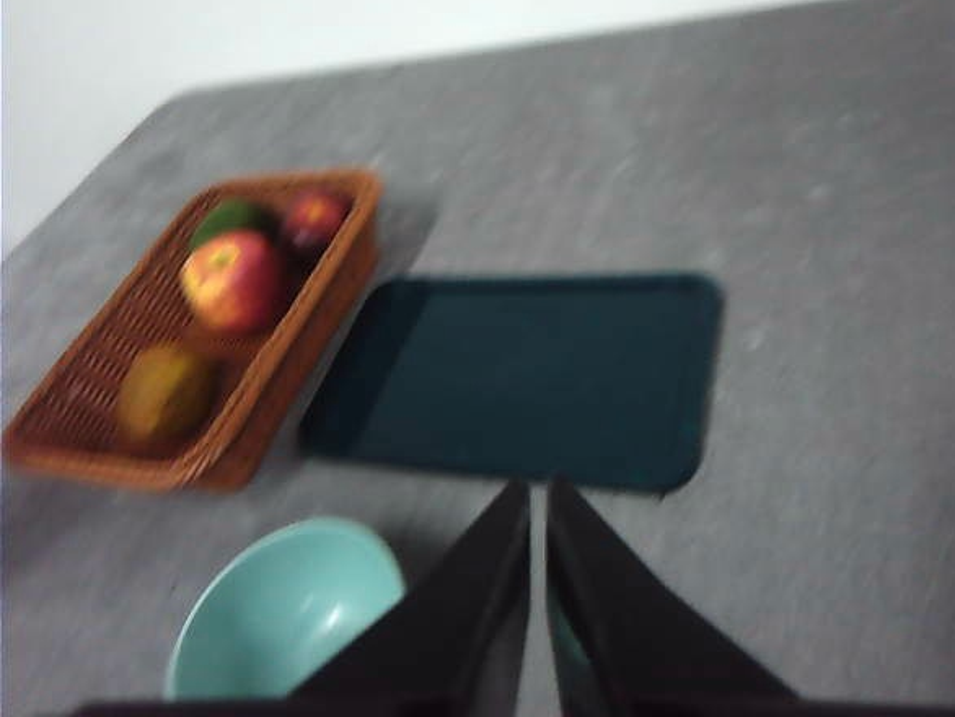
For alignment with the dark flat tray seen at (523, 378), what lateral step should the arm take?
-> 0.3 inches to the left
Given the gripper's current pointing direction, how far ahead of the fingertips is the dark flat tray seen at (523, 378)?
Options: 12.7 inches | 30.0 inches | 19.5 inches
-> 12.7 inches
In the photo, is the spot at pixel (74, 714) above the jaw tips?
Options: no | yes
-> no
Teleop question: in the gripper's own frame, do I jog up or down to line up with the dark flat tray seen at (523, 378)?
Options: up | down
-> down
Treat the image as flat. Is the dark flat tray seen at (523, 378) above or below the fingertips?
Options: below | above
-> above
